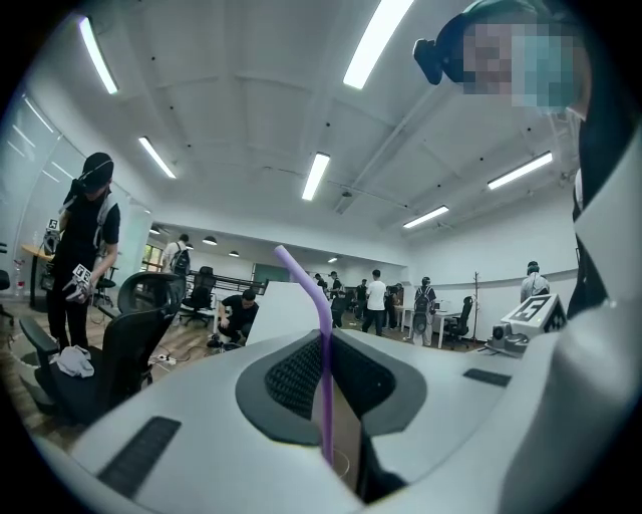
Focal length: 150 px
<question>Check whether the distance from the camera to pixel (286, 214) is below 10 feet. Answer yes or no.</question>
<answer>No</answer>
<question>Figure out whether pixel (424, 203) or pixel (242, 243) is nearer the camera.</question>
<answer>Pixel (424, 203)</answer>
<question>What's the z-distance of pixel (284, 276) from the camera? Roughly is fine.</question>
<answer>17 feet</answer>
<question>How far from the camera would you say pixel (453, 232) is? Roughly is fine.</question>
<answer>11 feet</answer>
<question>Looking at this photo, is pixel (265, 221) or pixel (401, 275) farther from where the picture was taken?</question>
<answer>Pixel (401, 275)</answer>
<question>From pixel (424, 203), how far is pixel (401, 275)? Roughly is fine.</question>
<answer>9 feet</answer>
